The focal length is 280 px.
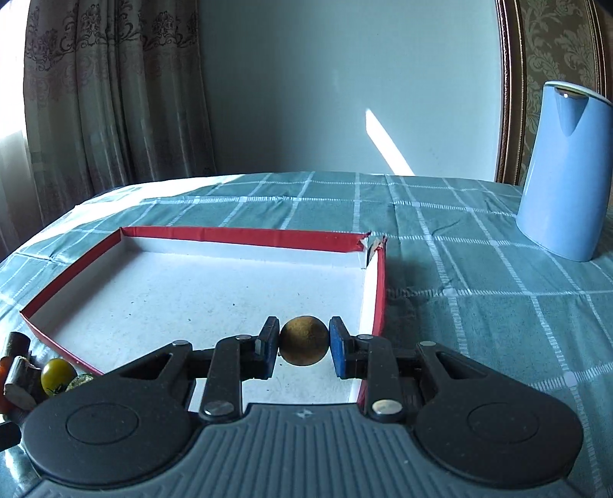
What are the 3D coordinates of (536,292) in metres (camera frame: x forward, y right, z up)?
(0.214, 0.232, -0.038)

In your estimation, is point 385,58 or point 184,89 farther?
point 184,89

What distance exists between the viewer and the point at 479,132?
0.764 m

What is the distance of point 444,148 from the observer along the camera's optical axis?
0.855 meters

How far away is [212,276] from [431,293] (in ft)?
0.678

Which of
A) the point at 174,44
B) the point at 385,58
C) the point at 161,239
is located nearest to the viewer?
the point at 161,239

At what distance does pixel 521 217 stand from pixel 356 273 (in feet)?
0.958

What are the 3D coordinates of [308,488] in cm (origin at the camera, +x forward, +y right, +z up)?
(3.5, 0.1, -3.8)

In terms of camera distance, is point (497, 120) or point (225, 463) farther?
point (497, 120)

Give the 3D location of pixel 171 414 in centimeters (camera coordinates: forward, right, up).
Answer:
(5.0, -2.9, -3.5)

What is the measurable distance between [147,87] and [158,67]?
0.157 m

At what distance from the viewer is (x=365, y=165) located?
3.356 feet

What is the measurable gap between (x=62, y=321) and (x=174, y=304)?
0.456 feet

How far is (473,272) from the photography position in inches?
9.98

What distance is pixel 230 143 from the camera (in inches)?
48.02

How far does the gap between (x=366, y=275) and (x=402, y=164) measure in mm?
837

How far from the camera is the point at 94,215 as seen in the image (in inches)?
18.99

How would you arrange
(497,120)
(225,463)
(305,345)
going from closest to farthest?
(225,463)
(305,345)
(497,120)

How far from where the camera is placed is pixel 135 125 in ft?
2.825

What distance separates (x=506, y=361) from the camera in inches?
6.32

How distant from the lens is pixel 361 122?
3.104 ft

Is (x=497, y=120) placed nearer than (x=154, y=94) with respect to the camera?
Yes

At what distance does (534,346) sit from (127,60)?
4.159 ft
